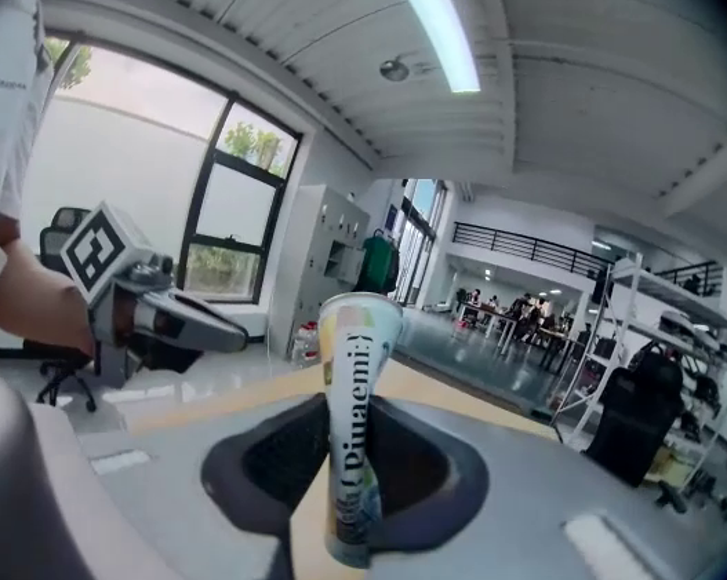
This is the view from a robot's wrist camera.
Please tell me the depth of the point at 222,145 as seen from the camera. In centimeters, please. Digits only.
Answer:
149.3
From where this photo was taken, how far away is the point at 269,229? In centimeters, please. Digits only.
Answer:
222.8
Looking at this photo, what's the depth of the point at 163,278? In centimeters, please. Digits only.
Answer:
17.0
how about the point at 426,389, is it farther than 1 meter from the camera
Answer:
No.
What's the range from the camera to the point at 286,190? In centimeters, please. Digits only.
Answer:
218.5
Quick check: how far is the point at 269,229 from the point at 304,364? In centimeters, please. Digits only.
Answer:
159.0
